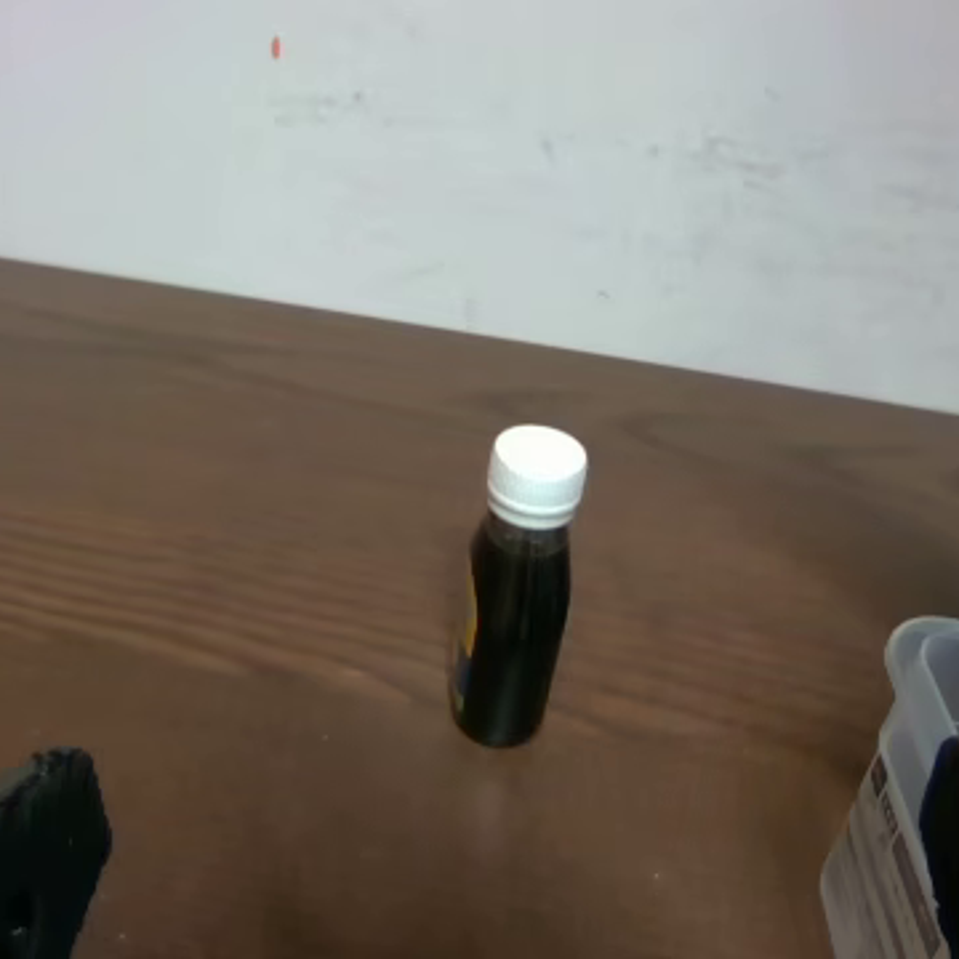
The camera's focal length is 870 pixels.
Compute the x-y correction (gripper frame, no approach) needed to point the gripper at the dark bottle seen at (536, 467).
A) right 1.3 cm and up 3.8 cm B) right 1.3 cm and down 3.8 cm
B
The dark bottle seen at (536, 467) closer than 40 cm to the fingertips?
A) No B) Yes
B
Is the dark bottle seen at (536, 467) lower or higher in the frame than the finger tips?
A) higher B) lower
A
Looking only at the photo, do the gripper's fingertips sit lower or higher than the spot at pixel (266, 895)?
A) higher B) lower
A
